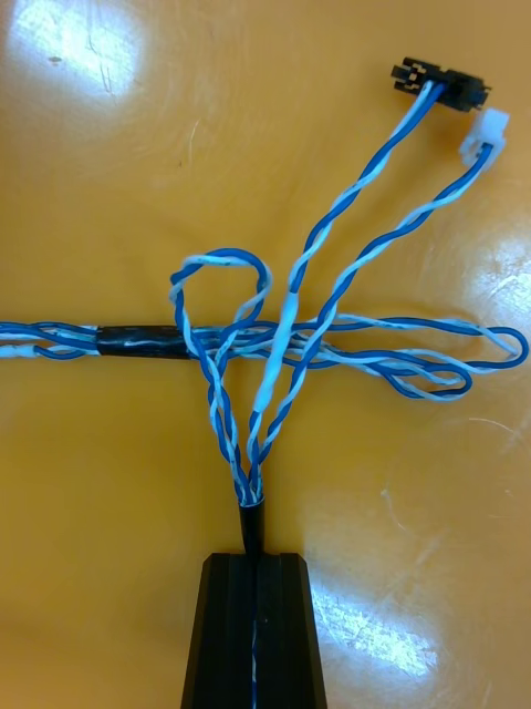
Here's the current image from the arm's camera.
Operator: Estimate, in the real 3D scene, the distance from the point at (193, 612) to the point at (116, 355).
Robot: Best guess: 2.7 inches.
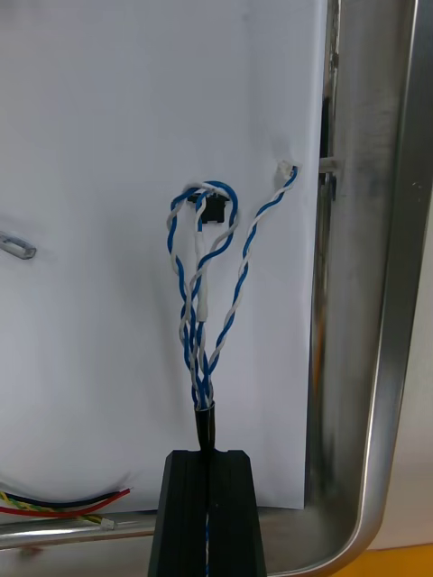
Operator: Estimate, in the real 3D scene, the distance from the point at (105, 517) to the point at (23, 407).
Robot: Best guess: 2.8 inches.
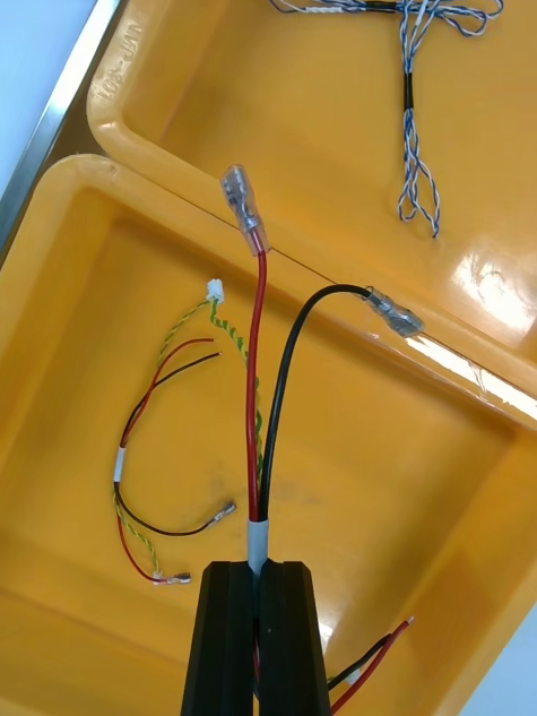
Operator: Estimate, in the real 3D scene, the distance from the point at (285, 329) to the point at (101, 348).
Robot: Best guess: 4.6 inches.
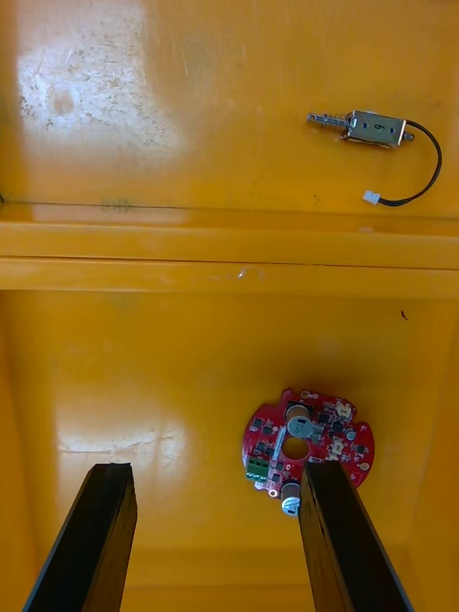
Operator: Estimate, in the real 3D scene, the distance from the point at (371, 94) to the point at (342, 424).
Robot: Best guess: 8.1 inches.
